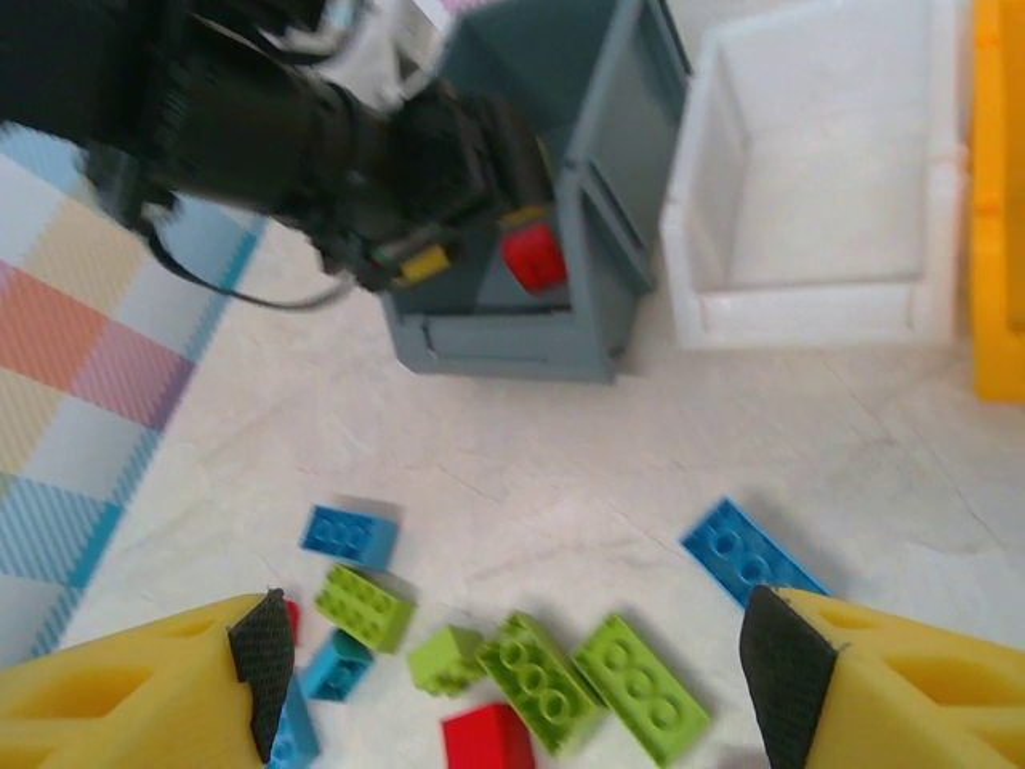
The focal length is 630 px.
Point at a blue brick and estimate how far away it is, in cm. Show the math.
Pixel: (345, 534)
Endpoints: (343, 559), (357, 511)
Apparent span = √((357 - 343)² + (559 - 511)²) = 50 px
True span ≈ 3.2 cm
Depth = focal length × true span / apparent span = 630 × 3.2 / 50 = 40.3 cm
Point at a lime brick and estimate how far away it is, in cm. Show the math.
Pixel: (641, 691)
Endpoints: (615, 712), (667, 666)
Apparent span = √((667 - 615)² + (712 - 666)²) = 69 px
True span ≈ 3.2 cm
Depth = focal length × true span / apparent span = 630 × 3.2 / 69 = 29.2 cm
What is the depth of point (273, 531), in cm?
48.2
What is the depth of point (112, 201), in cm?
21.0
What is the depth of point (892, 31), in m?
0.319
